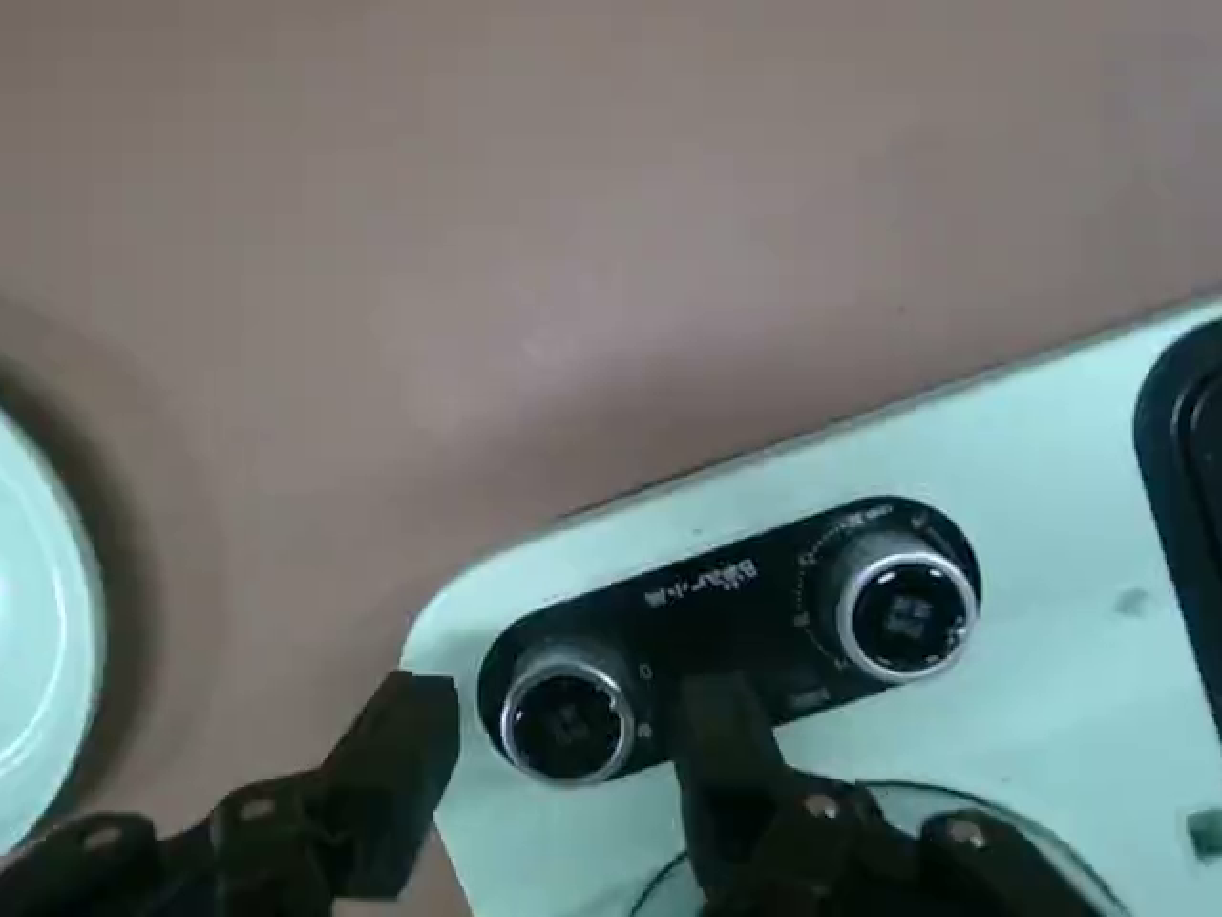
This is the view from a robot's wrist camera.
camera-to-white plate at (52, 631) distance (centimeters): 24.8
